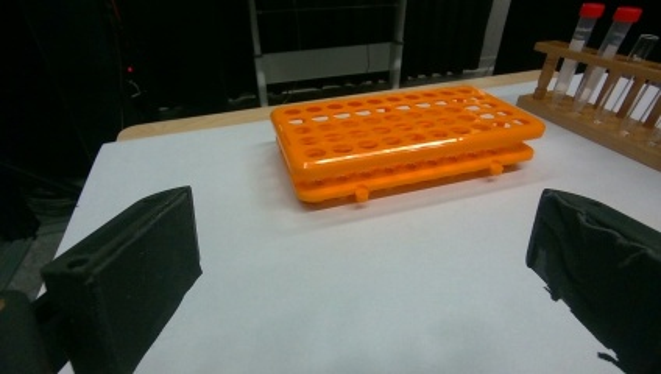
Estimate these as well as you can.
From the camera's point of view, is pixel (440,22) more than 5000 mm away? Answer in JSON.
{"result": false}
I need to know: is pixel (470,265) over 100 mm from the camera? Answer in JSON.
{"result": true}
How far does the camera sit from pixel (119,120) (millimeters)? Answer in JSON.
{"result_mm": 1290}
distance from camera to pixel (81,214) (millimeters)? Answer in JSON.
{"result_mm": 291}
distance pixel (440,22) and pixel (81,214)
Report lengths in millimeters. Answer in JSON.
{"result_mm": 2507}
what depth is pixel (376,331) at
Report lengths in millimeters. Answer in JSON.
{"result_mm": 198}
